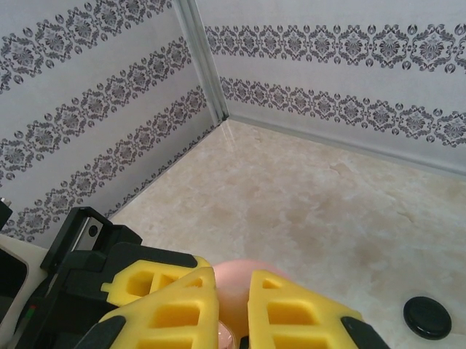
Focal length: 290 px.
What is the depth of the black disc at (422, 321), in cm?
35.7
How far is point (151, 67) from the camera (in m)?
0.67
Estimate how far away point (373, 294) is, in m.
0.39
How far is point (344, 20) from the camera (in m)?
0.48
